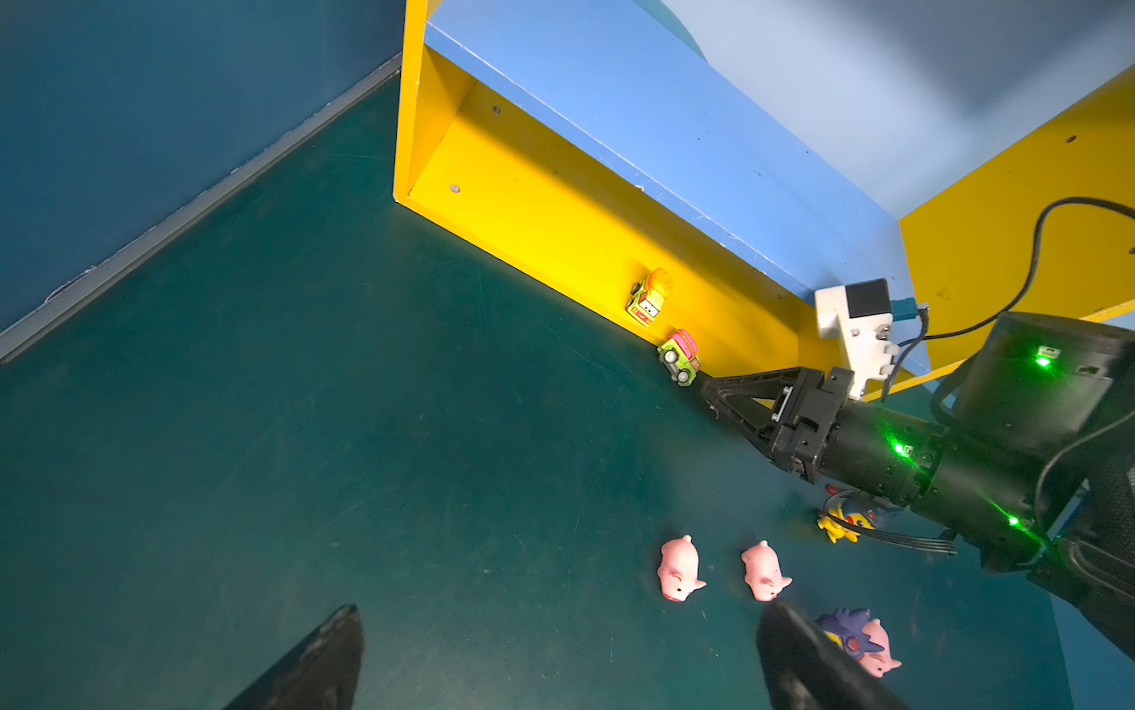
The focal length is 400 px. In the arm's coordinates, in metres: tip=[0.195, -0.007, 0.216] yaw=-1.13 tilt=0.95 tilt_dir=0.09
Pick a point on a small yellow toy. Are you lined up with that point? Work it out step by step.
Small yellow toy: at (656, 287)
Where the gripper would land, going straight down: (429, 584)
Gap right in the picture ~ 0.178 m
Gap up in the picture ~ 0.244 m
Picture right, in the arm's axes = (cos(yaw), sin(yaw)) = (cos(-1.13), sin(-1.13)) = (0.427, -0.904)
Picture up, in the arm's axes = (-sin(yaw), cos(yaw)) = (0.904, 0.427)
Move = gap right * picture right + gap up * picture up = 0.178 * (0.427, -0.904) + 0.244 * (0.904, 0.427) = (0.297, -0.057) m
Target = tip + move = (0.195, -0.007) + (0.297, -0.057) = (0.492, -0.064) m
Distance to move = sqrt(0.297**2 + (-0.057)**2) = 0.302 m
Lined up (within 0.02 m)? 0.302 >= 0.02, so no
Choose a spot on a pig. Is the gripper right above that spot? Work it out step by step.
Pig: at (680, 580)
Where the gripper would land, going straight down: (429, 584)
Gap right in the picture ~ 0.192 m
Gap up in the picture ~ 0.000 m
Picture right, in the arm's axes = (cos(yaw), sin(yaw)) = (cos(-1.13), sin(-1.13)) = (0.427, -0.904)
Picture up, in the arm's axes = (-sin(yaw), cos(yaw)) = (0.904, 0.427)
Move = gap right * picture right + gap up * picture up = 0.192 * (0.427, -0.904) + 0.000 * (0.904, 0.427) = (0.082, -0.174) m
Target = tip + move = (0.195, -0.007) + (0.082, -0.174) = (0.277, -0.181) m
Distance to move = sqrt(0.082**2 + (-0.174)**2) = 0.192 m
Lined up (within 0.02 m)? 0.192 >= 0.02, so no
